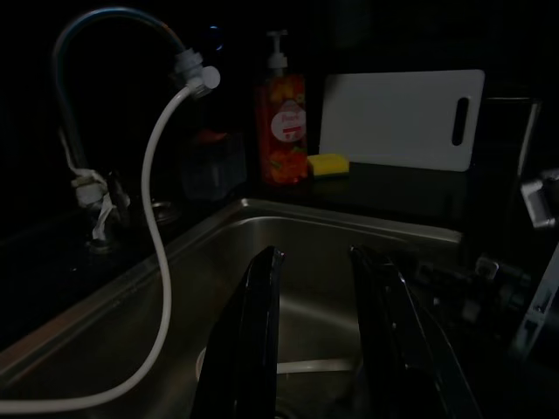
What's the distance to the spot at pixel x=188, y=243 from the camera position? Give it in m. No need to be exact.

0.53

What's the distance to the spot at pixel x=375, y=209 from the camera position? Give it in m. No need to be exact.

0.58

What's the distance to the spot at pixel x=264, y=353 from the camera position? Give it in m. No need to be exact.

0.07

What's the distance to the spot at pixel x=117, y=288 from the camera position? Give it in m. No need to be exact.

0.43

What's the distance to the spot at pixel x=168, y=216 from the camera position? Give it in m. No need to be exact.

0.54

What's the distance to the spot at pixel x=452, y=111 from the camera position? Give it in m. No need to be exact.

0.67

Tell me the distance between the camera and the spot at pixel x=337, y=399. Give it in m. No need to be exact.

0.50

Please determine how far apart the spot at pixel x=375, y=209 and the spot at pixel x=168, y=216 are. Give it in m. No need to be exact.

0.33

